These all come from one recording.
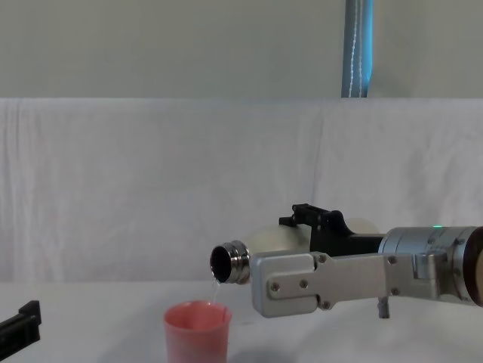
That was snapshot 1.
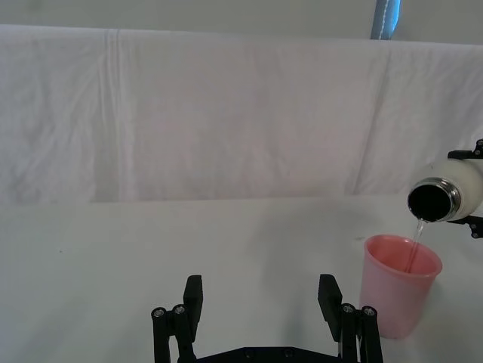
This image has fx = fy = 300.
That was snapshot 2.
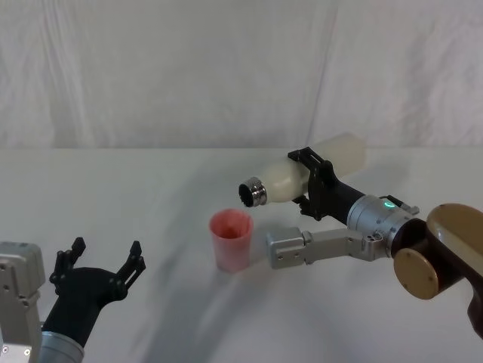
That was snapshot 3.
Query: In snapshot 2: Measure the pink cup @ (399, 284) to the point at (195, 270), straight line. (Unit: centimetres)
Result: 24.3 cm
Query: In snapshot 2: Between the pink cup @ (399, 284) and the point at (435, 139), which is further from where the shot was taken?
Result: the point at (435, 139)
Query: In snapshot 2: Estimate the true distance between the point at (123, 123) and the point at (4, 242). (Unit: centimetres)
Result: 26.1 cm
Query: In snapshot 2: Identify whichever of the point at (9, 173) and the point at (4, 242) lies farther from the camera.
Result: the point at (9, 173)
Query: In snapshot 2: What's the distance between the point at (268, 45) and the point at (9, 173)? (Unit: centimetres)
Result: 53.6 cm
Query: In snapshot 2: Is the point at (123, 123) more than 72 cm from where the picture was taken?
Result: no
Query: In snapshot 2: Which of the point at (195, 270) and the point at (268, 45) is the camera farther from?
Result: the point at (268, 45)
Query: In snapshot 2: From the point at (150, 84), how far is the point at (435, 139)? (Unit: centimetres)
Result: 59.3 cm
